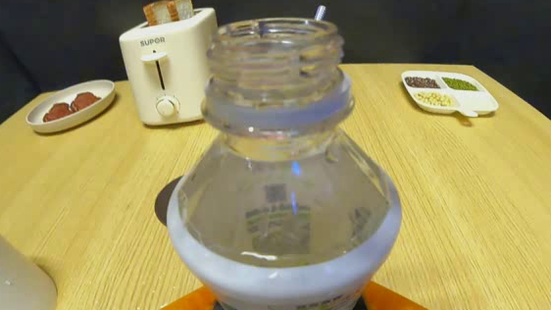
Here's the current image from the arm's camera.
Nearer to camera: the wooden table seen at (519,216), or the small plate seen at (70,105)?
(1) the small plate
(2) the wooden table
2
Is the surface at (234,211) or is the cream toaster seen at (166,67) the farther one from the camera?
(1) the cream toaster seen at (166,67)
(2) the surface at (234,211)
1
Depth order question: does the surface at (515,161) come after the surface at (547,220) going away from the camera?
(1) Yes
(2) No
1
I want to know how far the surface at (456,201) is from the camera.
(1) 26.3 centimeters
(2) 13.0 centimeters
1
